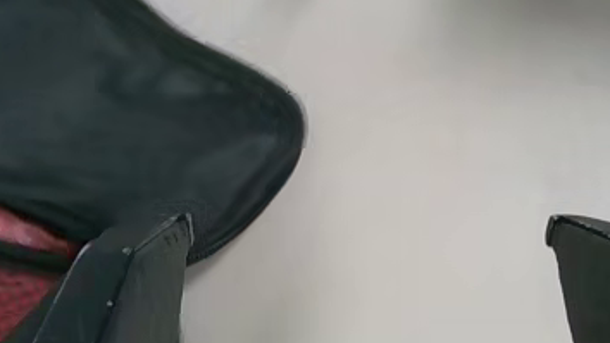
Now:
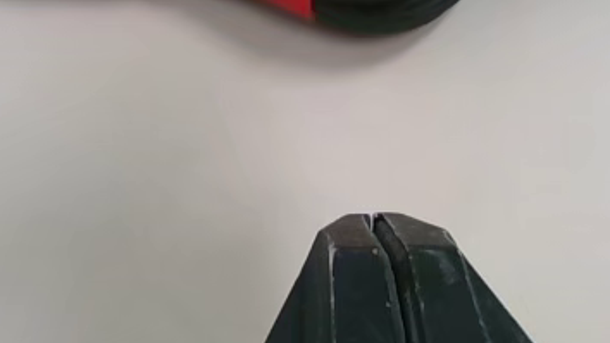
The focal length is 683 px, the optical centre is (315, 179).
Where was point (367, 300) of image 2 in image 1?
on the gripper
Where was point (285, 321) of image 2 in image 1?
on the gripper
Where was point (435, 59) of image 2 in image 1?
[224, 283]
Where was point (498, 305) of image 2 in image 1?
on the gripper
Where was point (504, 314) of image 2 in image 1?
on the gripper
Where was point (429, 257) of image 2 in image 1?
on the gripper
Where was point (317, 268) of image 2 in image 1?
on the gripper
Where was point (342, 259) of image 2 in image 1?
on the gripper
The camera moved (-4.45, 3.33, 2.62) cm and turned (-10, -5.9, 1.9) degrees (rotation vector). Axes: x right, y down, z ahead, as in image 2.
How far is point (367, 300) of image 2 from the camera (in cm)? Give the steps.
Same point in image 1: it moves with the camera, so can't triangulate
Depth by eye: about 7.0 cm
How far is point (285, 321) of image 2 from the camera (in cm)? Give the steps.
Same point in image 1: it moves with the camera, so can't triangulate
Depth by eye: about 7.2 cm
